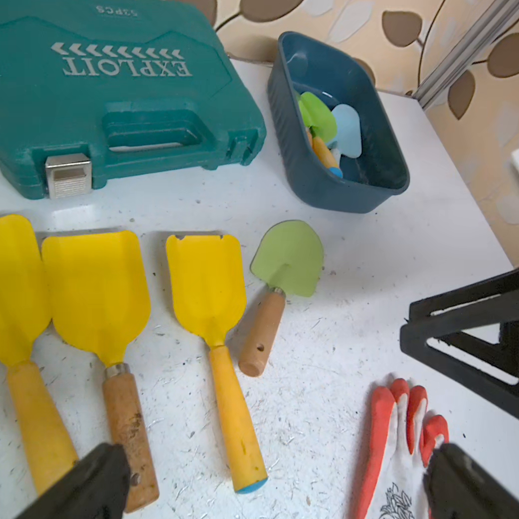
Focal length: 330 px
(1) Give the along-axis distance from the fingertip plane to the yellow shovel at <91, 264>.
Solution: Approximately 176 millimetres
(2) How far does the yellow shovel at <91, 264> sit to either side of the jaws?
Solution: 147 millimetres left
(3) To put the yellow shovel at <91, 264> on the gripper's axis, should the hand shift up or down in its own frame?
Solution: Down
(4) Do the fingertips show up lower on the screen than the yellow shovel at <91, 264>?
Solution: Yes
